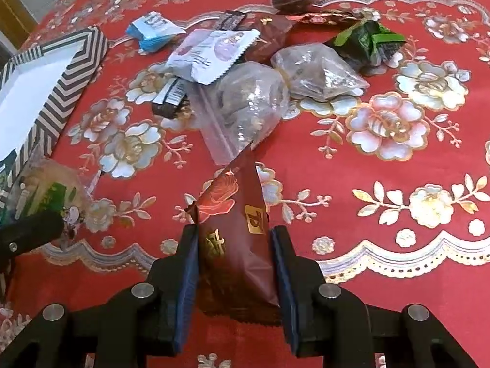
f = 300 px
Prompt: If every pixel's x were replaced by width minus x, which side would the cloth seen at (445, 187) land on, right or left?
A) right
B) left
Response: B) left

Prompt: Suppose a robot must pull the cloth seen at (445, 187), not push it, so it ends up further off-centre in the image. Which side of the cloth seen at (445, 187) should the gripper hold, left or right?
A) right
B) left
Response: A) right

